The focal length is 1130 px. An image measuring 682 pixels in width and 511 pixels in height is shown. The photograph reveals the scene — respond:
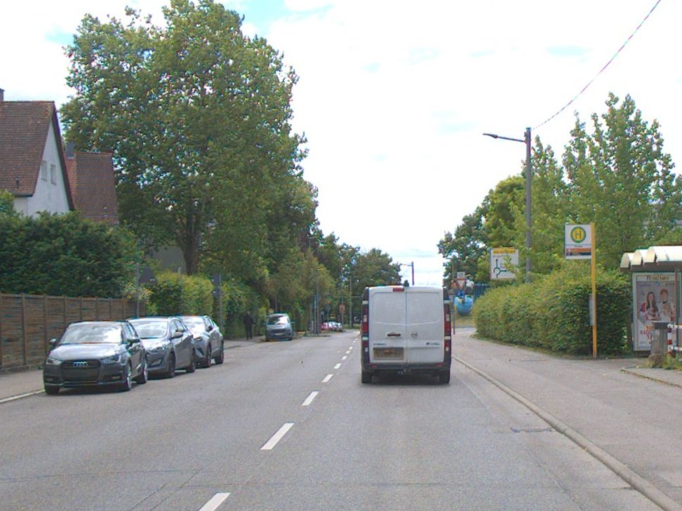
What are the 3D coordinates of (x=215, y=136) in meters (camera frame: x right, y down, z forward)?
(-8.50, -7.76, 79.02)

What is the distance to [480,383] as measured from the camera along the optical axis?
23491 mm

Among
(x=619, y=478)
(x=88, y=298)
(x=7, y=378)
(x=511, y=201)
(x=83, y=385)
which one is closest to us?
(x=619, y=478)

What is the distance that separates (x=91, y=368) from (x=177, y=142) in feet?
189

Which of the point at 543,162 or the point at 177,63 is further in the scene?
the point at 177,63

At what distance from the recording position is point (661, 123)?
35.4 meters

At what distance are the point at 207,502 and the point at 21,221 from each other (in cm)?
3823

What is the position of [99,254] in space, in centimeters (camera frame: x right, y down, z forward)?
(-901, -1, 4359)

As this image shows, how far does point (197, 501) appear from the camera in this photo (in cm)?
902

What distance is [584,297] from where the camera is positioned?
1227 inches

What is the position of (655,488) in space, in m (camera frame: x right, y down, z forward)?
(2.62, 1.85, 9.20)

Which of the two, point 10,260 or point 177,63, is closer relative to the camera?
point 10,260

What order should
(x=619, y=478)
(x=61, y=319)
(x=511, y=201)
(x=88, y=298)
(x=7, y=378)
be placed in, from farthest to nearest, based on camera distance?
(x=511, y=201) → (x=88, y=298) → (x=61, y=319) → (x=7, y=378) → (x=619, y=478)

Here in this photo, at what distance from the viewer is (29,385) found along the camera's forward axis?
2595cm

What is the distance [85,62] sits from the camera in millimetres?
82037

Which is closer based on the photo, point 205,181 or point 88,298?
point 88,298

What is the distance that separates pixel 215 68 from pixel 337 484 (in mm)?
71224

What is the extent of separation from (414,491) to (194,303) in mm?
45010

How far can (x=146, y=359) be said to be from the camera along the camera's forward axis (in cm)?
2633

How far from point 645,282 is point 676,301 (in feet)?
3.23

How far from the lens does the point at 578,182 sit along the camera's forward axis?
43.6m

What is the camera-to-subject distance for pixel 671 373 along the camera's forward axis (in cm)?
2215

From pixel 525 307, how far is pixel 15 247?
19.0m
